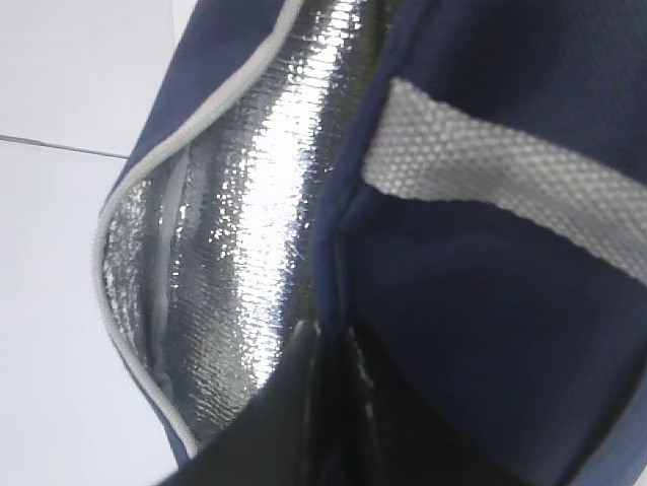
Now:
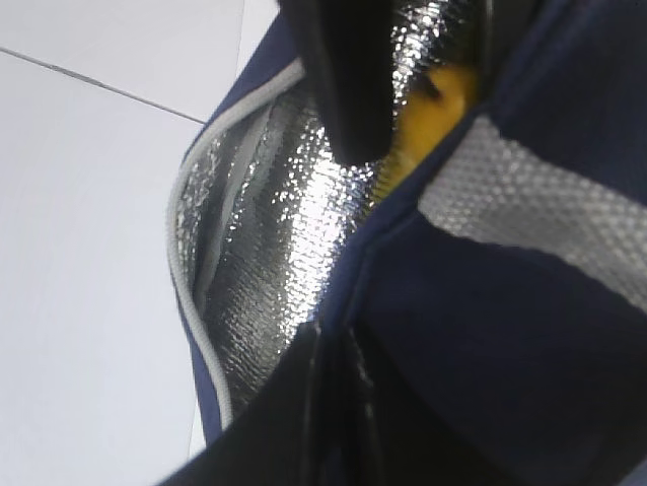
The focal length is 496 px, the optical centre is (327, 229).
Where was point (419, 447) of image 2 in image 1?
on the gripper
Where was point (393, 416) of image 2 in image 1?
on the gripper
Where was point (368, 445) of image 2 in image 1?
on the gripper
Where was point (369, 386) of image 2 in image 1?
on the gripper
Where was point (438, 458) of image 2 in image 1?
on the gripper
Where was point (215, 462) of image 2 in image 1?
on the gripper
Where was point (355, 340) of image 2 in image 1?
on the gripper
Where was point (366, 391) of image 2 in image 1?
on the gripper
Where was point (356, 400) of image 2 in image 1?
on the gripper
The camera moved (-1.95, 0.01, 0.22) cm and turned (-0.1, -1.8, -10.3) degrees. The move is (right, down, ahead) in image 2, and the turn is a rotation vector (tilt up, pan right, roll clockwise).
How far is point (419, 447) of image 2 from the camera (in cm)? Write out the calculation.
Match in image 1: it moves with the camera, so can't triangulate
Estimated depth ≈ 6.9 cm
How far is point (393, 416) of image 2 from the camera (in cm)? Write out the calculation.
Match in image 1: it moves with the camera, so can't triangulate
Estimated depth ≈ 7.8 cm
